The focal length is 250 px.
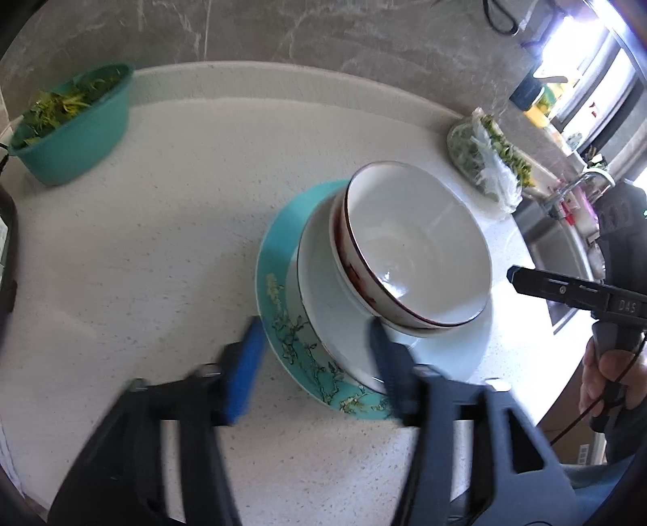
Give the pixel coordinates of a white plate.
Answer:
(324,316)

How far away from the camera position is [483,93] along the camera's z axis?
0.382m

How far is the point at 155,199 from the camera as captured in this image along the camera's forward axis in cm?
21.8

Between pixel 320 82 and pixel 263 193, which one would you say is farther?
pixel 320 82

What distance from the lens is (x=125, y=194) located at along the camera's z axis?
0.687 feet

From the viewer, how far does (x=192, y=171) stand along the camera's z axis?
246 millimetres

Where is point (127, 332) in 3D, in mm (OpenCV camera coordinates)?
(-156, 59, 158)

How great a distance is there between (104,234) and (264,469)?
260 millimetres

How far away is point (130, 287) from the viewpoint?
17.5 cm

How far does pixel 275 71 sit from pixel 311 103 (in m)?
0.092

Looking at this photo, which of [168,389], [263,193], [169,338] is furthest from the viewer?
[263,193]

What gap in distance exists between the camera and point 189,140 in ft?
0.877

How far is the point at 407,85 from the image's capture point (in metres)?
0.382

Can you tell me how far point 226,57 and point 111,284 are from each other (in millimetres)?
360

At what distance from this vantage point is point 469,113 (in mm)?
439

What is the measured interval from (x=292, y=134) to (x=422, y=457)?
0.363m

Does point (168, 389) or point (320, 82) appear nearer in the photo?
point (168, 389)

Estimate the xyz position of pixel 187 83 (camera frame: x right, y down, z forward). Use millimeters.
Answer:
(-205, -282, 285)

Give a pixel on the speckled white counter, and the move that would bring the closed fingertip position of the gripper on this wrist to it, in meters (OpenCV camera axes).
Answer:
(162, 227), offset (-0.148, -0.068, 0.078)
